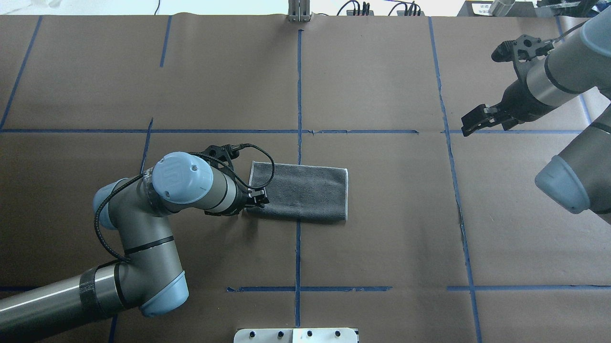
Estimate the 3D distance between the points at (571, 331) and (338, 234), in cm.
54.9
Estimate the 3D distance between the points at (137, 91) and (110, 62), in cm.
14.4
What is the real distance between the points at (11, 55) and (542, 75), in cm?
132.1
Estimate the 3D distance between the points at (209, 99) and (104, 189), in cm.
46.9
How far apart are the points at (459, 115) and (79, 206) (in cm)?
101.6
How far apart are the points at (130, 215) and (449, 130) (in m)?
0.781
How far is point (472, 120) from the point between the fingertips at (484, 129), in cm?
10.2
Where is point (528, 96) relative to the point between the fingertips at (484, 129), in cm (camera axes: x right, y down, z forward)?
-1.2, -3.3, -15.7
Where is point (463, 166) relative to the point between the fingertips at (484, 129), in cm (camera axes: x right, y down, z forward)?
3.4, 7.4, 16.6
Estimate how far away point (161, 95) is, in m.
0.934
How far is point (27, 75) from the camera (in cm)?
94.6
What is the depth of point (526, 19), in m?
1.041
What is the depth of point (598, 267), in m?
0.785
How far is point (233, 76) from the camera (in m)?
0.959
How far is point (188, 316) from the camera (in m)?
0.734
